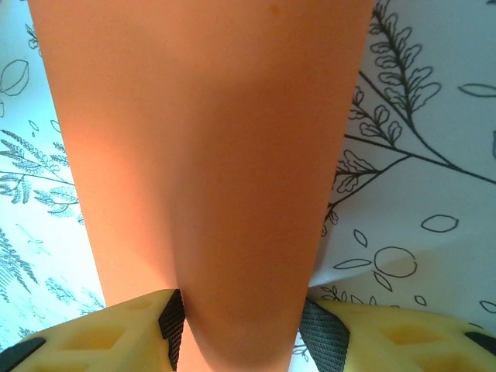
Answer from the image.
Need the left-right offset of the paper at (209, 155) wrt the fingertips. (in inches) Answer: left: 0.4 in
